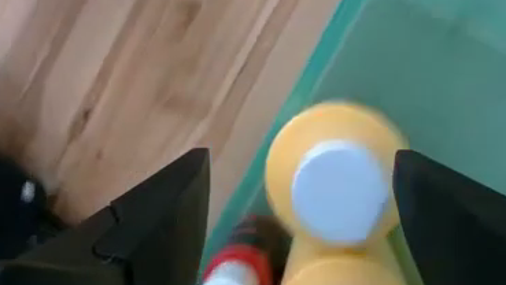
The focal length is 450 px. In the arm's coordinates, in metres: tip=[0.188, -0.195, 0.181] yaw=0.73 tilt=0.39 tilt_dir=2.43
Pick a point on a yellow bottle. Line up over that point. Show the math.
Yellow bottle: at (336, 144)
Going straight down, the gripper lands at: (296, 153)
Error right in the picture ≈ 0.014 m
Error up in the picture ≈ 0.004 m
Picture right, in the arm's axes = (cos(yaw), sin(yaw)) = (cos(0.73), sin(0.73)) = (0.745, 0.667)
Picture up, in the arm's axes = (-sin(yaw), cos(yaw)) = (-0.667, 0.745)
Move = error right · picture right + error up · picture up = 0.014 · (0.745, 0.667) + 0.004 · (-0.667, 0.745) = (0.008, 0.012) m
New position = tip + move = (0.188, -0.195) + (0.008, 0.012) = (0.196, -0.183) m
Length of the move = √(0.008² + 0.012²) = 0.014 m
Lined up before moving (within 0.02 m)? 0.014 < 0.02, so yes
